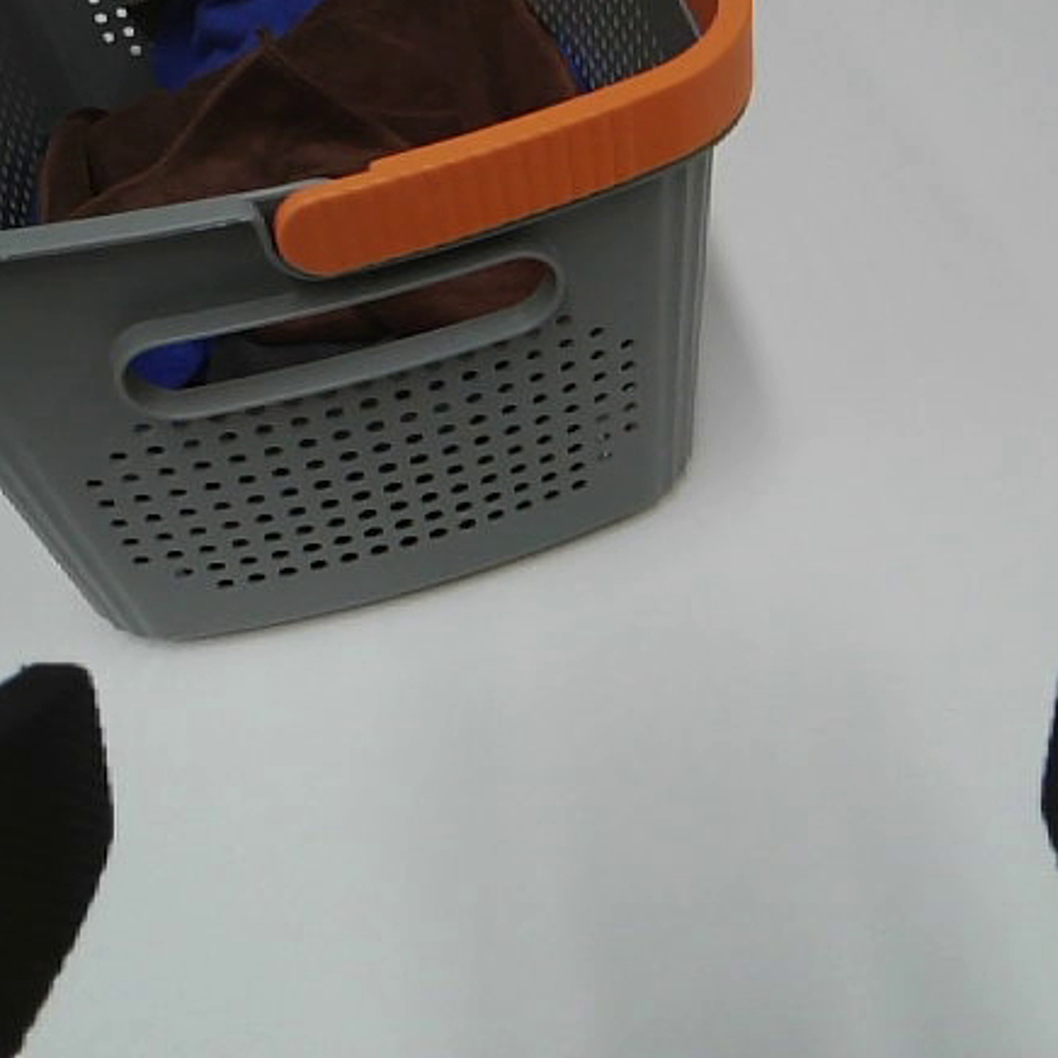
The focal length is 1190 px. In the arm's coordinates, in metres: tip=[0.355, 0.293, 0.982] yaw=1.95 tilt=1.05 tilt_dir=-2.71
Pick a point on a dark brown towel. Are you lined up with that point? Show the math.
Dark brown towel: at (321, 90)
Going straight down, the gripper lands: below the image
Error right in the image ≈ -0.114 m
Error up in the image ≈ 0.370 m
Image right, in the arm's axes = (cos(yaw), sin(yaw)) = (cos(1.95), sin(1.95)) = (-0.370, 0.929)
Image up, in the arm's axes = (-sin(yaw), cos(yaw)) = (-0.929, -0.370)
Move = error right × image right + error up × image up = -0.114 × (-0.370, 0.929) + 0.370 × (-0.929, -0.370) = (-0.302, -0.243) m
Goal = tip + move = (0.355, 0.293) + (-0.302, -0.243) = (0.053, 0.050) m
Distance to move = √((-0.302)² + (-0.243)²) = 0.388 m
Lined up (within 0.02 m)? 0.388 ≥ 0.02, so no
